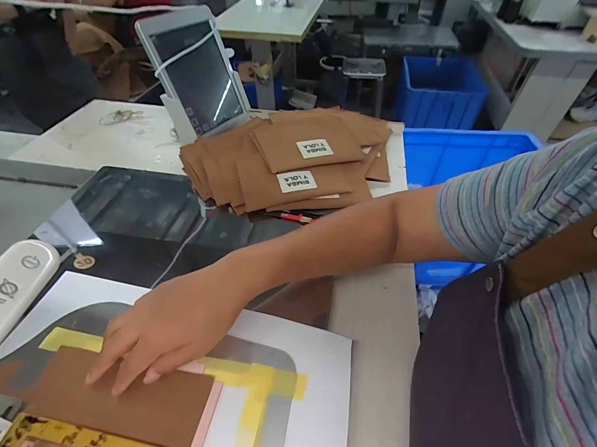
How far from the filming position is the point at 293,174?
0.495m

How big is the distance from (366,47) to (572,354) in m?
2.819

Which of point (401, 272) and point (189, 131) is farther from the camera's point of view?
point (189, 131)

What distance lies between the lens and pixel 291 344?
33.6 cm

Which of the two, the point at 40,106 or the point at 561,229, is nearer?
the point at 561,229

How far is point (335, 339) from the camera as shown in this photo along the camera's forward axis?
0.339 meters

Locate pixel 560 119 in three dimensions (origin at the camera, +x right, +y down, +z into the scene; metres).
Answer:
(1.721, -0.682, 1.964)

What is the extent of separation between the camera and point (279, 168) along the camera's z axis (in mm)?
491

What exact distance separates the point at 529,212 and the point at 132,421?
0.397m

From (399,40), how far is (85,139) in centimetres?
229.2

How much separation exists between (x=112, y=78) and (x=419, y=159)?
5.544 ft

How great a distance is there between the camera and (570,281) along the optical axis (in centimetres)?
20.7

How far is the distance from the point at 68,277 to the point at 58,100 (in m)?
1.344

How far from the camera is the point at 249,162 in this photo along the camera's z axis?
20.22 inches

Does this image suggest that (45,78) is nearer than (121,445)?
No

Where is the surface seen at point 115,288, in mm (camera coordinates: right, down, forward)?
(-237, 83, 386)

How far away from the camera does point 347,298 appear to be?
1.294 feet

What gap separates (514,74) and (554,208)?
2.723 m

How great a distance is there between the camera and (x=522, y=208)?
0.782ft

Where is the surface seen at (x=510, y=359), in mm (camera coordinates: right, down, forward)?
(153, 98, 215)

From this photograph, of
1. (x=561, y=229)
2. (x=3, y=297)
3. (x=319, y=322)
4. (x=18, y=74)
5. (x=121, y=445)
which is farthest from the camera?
(x=18, y=74)

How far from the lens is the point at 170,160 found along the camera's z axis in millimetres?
609

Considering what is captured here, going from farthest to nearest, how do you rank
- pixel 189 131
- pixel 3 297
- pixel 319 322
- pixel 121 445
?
pixel 189 131
pixel 319 322
pixel 121 445
pixel 3 297
